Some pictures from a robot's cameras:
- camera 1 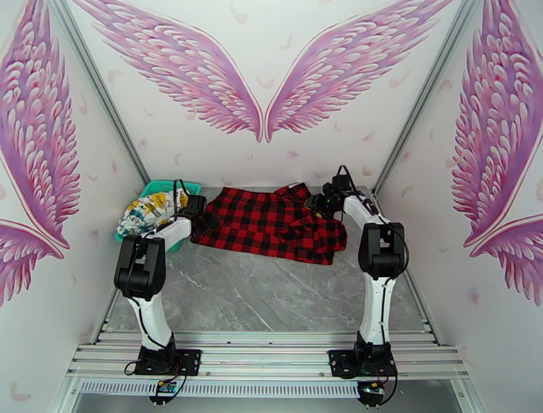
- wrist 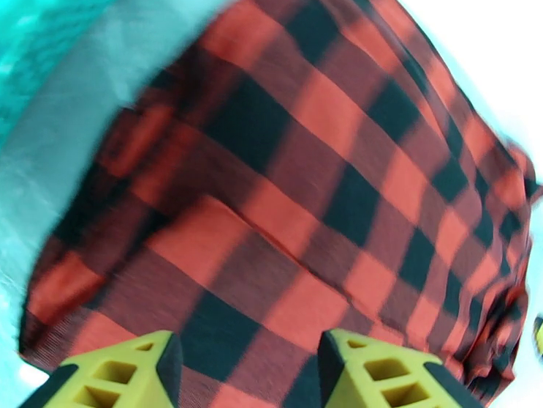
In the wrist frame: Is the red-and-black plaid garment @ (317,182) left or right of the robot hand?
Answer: Right.
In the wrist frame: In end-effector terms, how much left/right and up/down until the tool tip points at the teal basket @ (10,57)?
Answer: Left 0.081 meters, up 0.092 meters.
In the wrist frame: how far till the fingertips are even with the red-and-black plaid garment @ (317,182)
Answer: 0.090 meters.
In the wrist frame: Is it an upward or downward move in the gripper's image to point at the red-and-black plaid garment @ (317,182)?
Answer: Up.
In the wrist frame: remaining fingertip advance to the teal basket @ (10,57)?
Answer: 0.022 meters.
